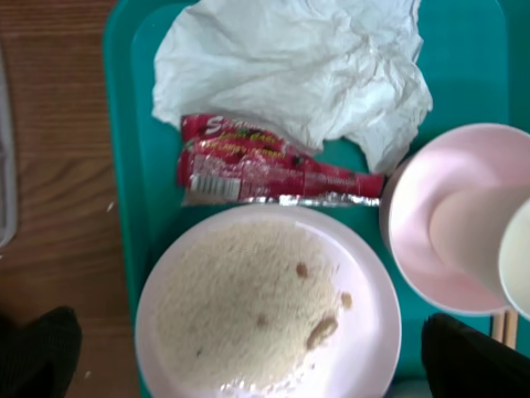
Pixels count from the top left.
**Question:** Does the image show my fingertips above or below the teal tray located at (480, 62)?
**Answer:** below

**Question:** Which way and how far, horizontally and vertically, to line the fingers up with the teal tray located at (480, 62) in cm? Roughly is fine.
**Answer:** right 17, up 5

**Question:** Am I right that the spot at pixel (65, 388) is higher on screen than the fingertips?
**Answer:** no

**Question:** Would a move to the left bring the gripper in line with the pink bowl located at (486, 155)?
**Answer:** no

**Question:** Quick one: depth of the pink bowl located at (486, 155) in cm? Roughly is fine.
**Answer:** 23

